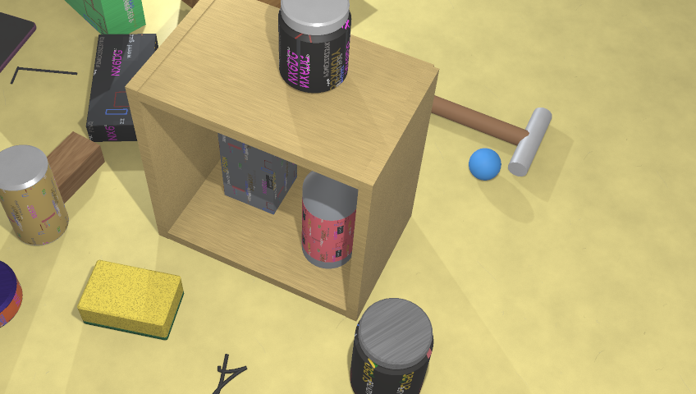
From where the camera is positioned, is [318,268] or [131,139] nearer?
[318,268]

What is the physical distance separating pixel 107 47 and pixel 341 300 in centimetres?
51.1

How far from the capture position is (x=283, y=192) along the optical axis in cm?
109.7

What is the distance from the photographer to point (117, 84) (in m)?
1.183

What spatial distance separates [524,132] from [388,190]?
356mm

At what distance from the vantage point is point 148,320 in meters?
0.971

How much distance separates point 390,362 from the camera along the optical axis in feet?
2.842

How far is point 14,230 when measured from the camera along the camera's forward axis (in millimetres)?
1054

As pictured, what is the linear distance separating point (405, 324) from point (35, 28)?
0.753 m

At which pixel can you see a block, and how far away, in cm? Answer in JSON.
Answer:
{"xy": [75, 163], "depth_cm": 110.0}

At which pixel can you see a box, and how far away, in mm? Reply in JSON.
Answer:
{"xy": [111, 83], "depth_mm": 1184}

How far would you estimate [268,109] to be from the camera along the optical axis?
859 mm

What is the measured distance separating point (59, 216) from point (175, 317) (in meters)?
0.191

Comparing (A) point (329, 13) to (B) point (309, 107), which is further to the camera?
(B) point (309, 107)

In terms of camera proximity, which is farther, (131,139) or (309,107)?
(131,139)

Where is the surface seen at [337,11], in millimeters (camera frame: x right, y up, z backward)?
(-10, 173, -809)

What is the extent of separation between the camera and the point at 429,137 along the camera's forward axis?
3.938 feet

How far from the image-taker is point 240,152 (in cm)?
101.9

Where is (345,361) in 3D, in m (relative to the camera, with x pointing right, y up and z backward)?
(-0.002, -0.189, -0.997)
